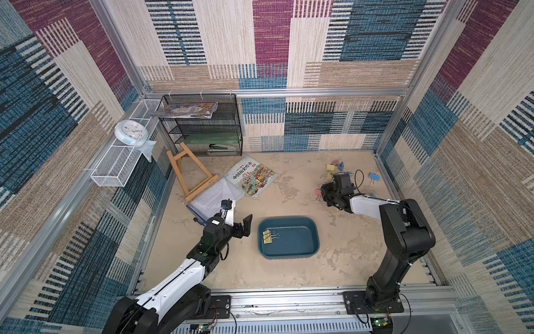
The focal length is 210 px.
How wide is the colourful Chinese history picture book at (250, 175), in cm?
22.1
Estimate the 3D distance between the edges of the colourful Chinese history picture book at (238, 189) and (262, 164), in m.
0.19
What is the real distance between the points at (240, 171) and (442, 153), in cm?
88.3
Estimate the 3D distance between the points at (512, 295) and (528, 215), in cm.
23.5
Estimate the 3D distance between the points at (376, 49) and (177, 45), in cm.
77.3
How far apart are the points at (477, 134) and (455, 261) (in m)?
0.45
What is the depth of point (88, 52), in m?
0.67
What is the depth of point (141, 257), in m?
0.92
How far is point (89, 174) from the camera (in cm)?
63.3
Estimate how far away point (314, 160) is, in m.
1.19
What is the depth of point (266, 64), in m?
0.87
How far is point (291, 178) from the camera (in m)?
1.11
